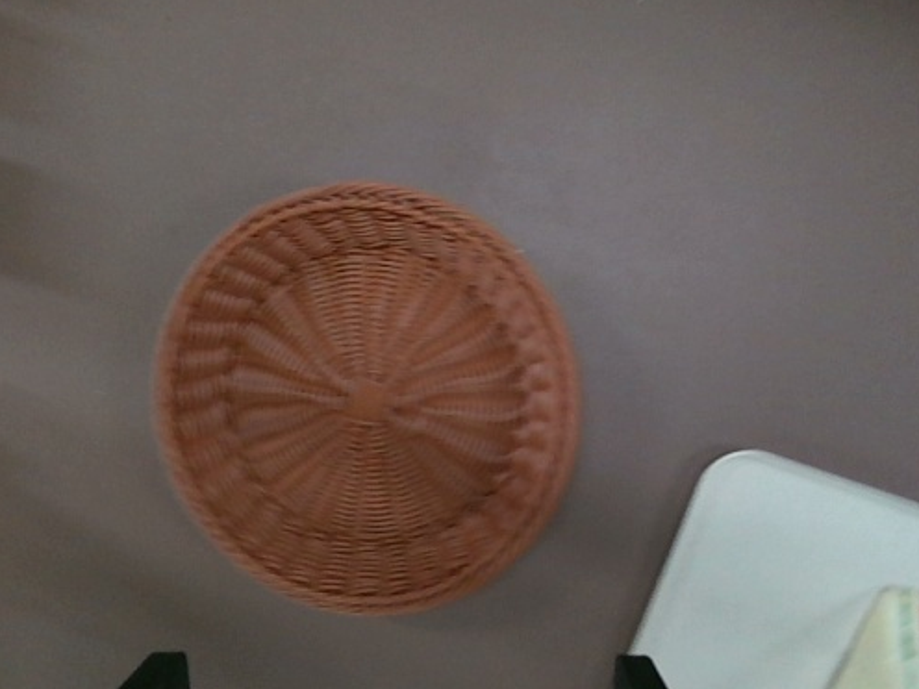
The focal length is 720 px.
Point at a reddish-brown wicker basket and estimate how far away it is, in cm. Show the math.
Pixel: (367, 384)
Endpoints: (367, 184), (367, 612)
Size in the image = 612 − 184 = 428 px
Real size ≈ 28.9 cm
Depth = focal length × real size ÷ size in the image = 720 × 28.9 ÷ 428 = 48.6 cm
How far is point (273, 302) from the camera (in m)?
0.522
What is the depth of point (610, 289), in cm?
50.8
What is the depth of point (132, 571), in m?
0.583
